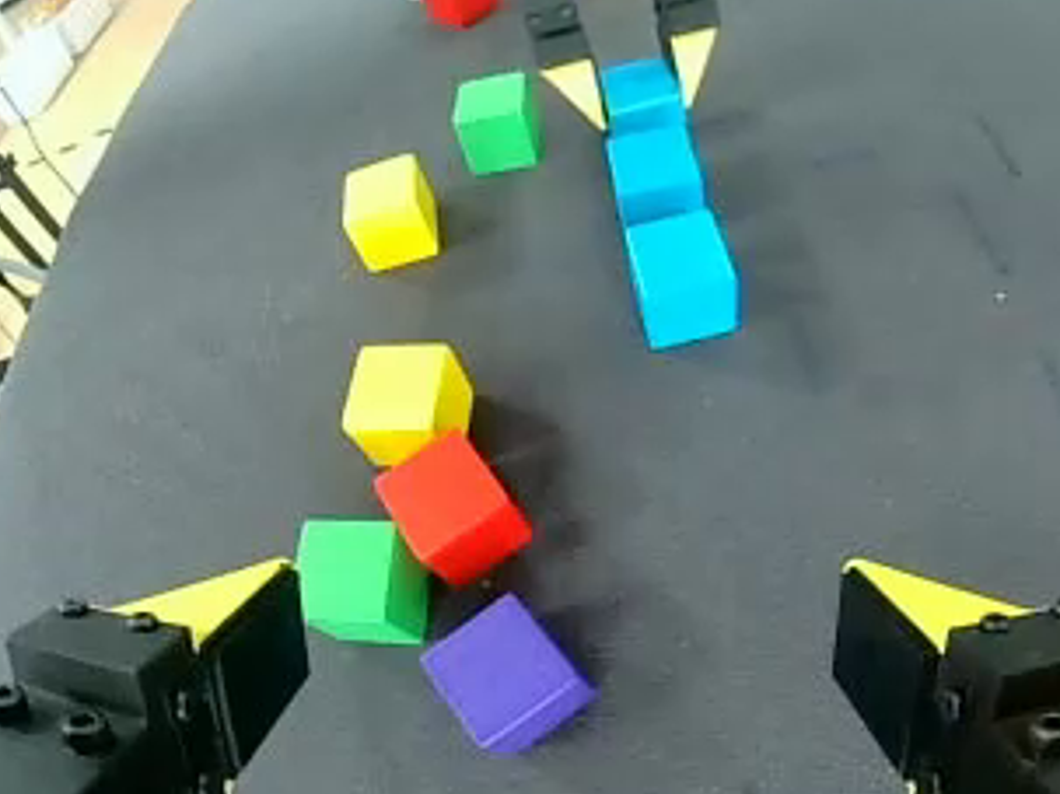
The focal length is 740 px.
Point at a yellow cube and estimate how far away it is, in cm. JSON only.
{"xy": [390, 218], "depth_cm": 27.2}
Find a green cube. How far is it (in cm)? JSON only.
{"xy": [358, 575], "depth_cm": 18.4}
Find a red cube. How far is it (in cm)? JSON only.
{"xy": [453, 512], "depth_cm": 19.2}
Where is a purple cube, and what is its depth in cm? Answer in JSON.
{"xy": [498, 673], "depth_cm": 16.3}
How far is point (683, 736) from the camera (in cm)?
17.3
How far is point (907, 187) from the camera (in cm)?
27.2
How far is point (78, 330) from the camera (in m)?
0.309
